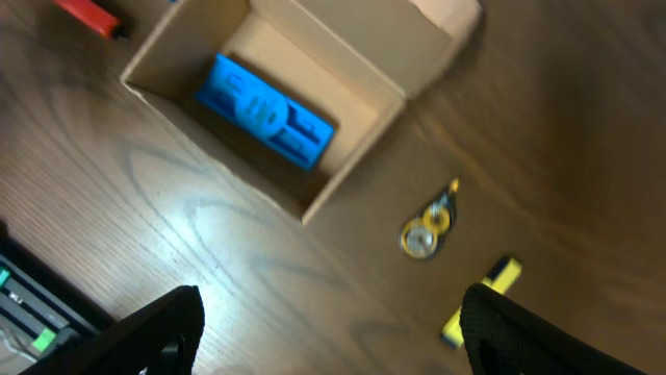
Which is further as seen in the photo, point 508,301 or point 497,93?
point 497,93

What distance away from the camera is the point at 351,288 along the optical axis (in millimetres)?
383

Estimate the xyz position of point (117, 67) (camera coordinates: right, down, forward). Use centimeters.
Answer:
(-23.4, -13.0, 36.8)

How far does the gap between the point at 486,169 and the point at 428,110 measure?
9.2 centimetres

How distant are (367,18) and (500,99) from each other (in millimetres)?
176

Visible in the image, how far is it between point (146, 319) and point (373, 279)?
0.332 m

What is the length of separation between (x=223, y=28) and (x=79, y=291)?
336 mm

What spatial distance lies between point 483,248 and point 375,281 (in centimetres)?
12.8

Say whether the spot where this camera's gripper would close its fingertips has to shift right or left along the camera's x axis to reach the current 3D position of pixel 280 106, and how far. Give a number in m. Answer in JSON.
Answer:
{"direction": "left", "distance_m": 0.050}

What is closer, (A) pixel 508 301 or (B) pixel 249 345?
(A) pixel 508 301

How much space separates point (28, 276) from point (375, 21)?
0.450 metres

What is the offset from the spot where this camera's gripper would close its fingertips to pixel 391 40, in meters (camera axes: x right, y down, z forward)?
(0.055, -0.165, 0.205)

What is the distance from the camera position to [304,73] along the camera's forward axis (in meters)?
0.367

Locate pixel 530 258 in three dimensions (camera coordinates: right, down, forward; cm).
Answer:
(22.7, 8.2, 38.0)

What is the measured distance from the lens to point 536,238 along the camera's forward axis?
0.378 m

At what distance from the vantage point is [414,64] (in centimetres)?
29.3

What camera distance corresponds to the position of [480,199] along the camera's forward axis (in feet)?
1.233

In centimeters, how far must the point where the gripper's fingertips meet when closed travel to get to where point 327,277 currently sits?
29.5

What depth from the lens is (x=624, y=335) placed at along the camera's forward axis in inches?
15.14

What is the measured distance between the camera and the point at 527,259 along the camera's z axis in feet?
1.246

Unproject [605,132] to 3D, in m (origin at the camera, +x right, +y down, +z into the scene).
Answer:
(0.305, -0.059, 0.370)

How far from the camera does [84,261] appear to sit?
382mm

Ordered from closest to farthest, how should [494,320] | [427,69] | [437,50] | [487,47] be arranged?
[494,320] < [427,69] < [437,50] < [487,47]

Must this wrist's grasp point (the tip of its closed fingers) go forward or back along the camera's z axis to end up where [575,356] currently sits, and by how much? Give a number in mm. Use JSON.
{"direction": "back", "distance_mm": 36}

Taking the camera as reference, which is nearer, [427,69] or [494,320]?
[494,320]

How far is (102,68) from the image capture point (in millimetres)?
368

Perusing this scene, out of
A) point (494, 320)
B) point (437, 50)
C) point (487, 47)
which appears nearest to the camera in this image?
point (494, 320)
